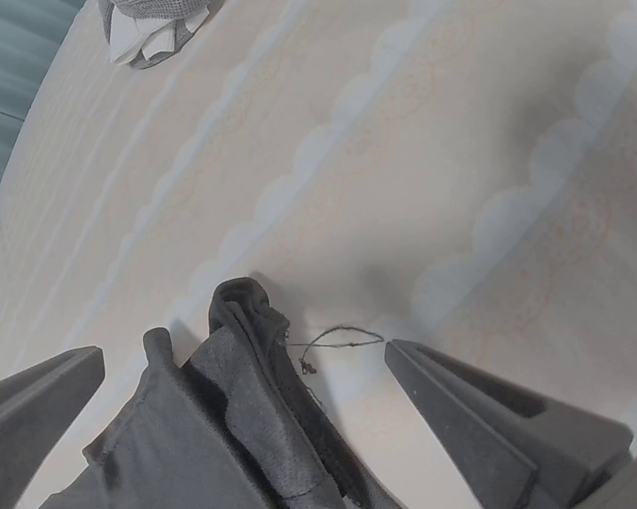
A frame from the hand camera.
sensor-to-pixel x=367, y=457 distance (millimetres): 110
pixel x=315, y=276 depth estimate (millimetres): 128
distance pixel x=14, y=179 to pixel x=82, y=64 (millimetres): 528
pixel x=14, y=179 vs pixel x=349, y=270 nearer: pixel x=349, y=270
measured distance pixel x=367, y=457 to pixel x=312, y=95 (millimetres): 153
